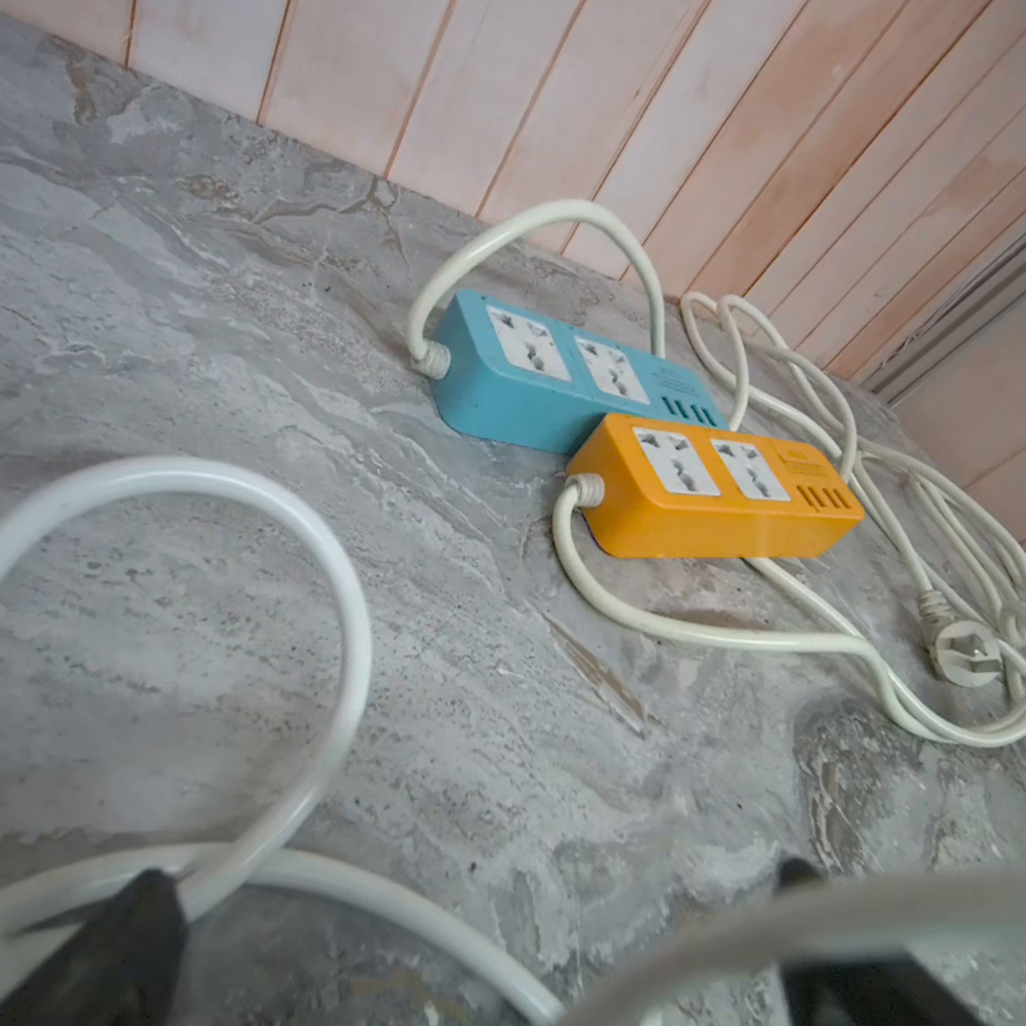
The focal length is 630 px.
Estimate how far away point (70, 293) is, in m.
0.20
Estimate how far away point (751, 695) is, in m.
0.26
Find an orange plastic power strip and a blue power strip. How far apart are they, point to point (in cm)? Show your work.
Orange plastic power strip: at (705, 494), depth: about 26.1 cm
Blue power strip: at (536, 381), depth: about 24.9 cm
Offset across the image: about 8.2 cm
Depth offset = 26.1 - 24.9 = 1.2 cm
Total distance = sqrt(offset across the image^2 + depth offset^2) = sqrt(8.2^2 + 1.2^2) = 8.3 cm
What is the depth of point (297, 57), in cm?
33.5
